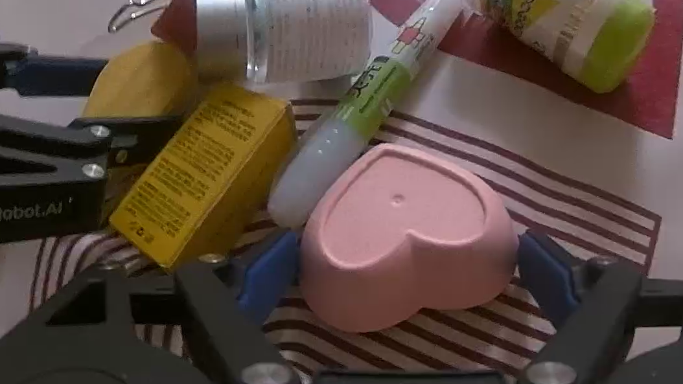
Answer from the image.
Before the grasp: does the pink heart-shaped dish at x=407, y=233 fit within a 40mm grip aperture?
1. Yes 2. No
2. No
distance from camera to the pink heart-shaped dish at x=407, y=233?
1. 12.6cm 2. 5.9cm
1. 12.6cm
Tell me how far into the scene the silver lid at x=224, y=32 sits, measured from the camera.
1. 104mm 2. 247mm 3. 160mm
3. 160mm
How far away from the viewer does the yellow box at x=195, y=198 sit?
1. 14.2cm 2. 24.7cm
1. 14.2cm
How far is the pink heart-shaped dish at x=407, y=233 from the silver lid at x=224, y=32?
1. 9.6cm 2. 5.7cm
1. 9.6cm
